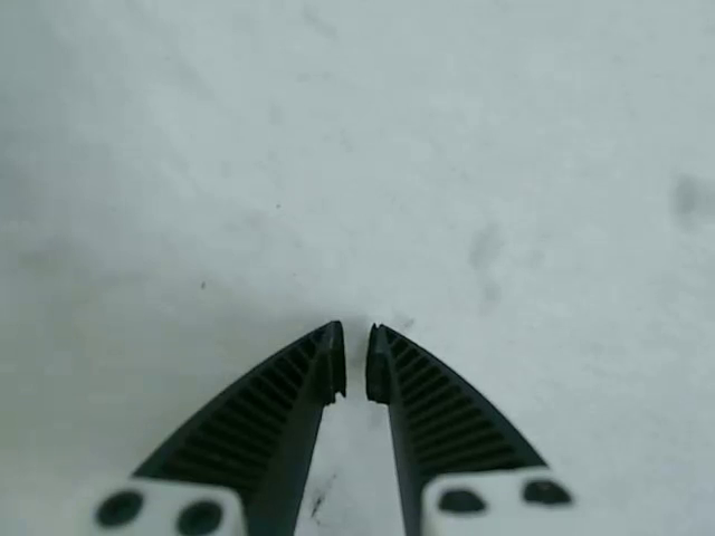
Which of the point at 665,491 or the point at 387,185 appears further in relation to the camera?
the point at 665,491

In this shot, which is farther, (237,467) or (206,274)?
(206,274)

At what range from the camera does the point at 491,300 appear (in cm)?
12.9

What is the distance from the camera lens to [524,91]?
11.9 centimetres

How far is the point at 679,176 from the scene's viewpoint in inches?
4.99

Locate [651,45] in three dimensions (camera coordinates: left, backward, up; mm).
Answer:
(-66, -119, 53)

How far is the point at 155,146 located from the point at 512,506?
0.328 ft

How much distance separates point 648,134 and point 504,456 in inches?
3.46

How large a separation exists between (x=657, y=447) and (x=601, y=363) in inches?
1.32

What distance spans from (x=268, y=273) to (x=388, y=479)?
6.7cm

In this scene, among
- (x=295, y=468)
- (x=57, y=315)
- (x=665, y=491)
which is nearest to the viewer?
(x=295, y=468)

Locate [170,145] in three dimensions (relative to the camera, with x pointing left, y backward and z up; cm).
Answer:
(4.5, -11.3, 2.7)

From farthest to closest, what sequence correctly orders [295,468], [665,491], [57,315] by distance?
1. [665,491]
2. [57,315]
3. [295,468]

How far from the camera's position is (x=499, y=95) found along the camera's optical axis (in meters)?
0.119

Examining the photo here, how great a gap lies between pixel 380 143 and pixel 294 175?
2.1 cm

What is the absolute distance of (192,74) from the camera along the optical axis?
0.109 meters

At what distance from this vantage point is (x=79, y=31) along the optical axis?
10.4 centimetres

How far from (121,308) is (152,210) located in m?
0.026

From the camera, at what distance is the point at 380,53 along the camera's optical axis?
0.112 metres

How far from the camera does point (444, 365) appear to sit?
4.28 inches

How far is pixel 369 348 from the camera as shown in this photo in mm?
121

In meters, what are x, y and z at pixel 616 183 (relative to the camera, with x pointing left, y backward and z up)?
(-0.061, -0.126, 0.021)
